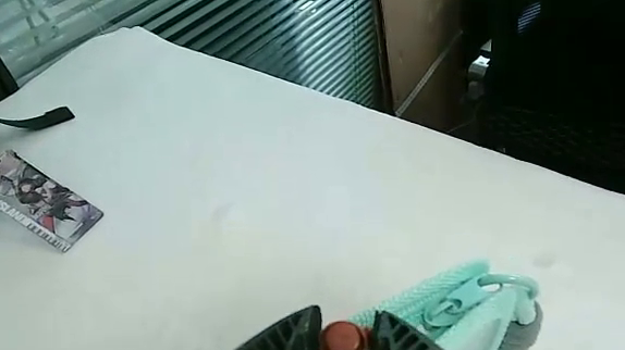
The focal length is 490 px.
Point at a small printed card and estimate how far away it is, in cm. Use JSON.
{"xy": [44, 208], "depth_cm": 44.1}
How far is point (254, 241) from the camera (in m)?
0.45
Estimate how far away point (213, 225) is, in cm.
46.3
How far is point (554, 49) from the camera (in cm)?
66.8
